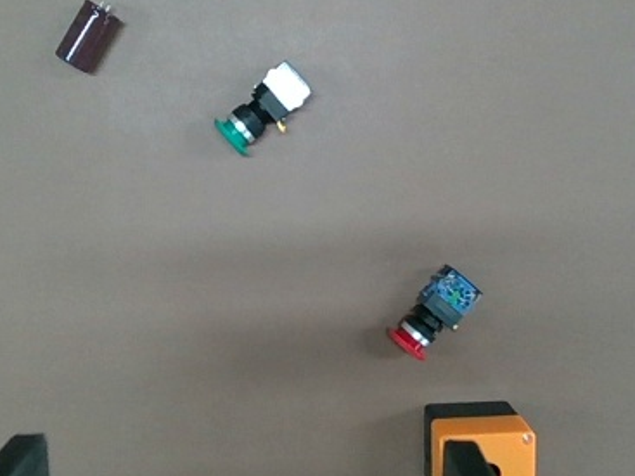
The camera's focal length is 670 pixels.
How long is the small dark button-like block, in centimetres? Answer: 5.3cm
